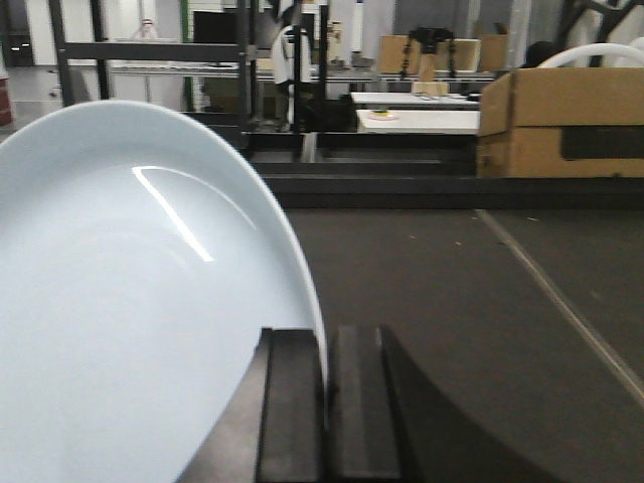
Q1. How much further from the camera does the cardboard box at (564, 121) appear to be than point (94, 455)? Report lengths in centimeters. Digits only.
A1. 103.3

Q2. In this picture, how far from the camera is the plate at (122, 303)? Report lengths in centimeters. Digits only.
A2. 17.6

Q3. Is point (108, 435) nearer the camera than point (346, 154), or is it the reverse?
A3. point (108, 435)

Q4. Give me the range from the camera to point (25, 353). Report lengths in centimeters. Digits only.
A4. 17.6

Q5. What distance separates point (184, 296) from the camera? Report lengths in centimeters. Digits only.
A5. 17.2

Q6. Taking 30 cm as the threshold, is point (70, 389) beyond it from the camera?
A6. no

